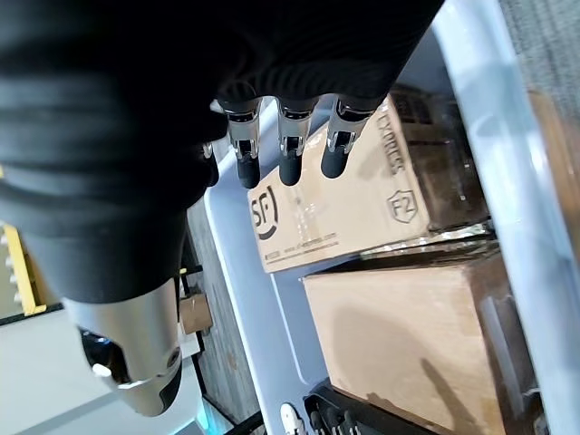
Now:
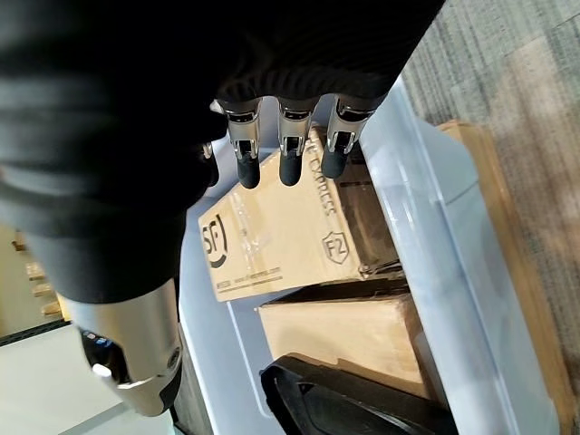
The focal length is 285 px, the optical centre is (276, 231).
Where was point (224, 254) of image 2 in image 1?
[274, 225]
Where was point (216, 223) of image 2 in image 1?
[266, 195]
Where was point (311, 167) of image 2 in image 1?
[377, 125]
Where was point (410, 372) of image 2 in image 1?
[472, 337]
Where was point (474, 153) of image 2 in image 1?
[543, 123]
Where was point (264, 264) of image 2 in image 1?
[318, 231]
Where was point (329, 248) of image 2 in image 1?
[394, 208]
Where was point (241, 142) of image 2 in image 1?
on the gripper
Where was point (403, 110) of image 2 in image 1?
[500, 45]
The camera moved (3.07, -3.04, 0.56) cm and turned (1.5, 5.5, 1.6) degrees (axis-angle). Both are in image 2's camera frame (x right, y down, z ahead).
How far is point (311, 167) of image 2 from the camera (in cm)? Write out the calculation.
In image 1: (377, 125)
Lens distortion: small
With the camera's turn undone = (377, 125) rotated by (-1.5, -5.5, -1.6) degrees = (344, 134)
Disparity in x = 344 - 311 = 33 px
Pixels from centre = 344 - 276 = 68 px
Depth = (focal length * move right - pixels from centre * move ahead) / disparity = (285 * 3.07 - 68 * 0.56) / 33 = (874.95 - 38.08) / 33 = 836.87 / 33 = 25.4 cm
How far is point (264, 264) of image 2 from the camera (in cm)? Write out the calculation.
In image 1: (318, 231)
Lens distortion: small
With the camera's turn undone = (318, 231) rotated by (-1.5, -5.5, -1.6) degrees = (290, 238)
Disparity in x = 290 - 264 = 26 px
Pixels from centre = 290 - 276 = 14 px
Depth = (focal length * move right - pixels from centre * move ahead) / disparity = (285 * 3.07 - 14 * 0.56) / 26 = (874.95 - 7.84) / 26 = 867.11 / 26 = 33.4 cm
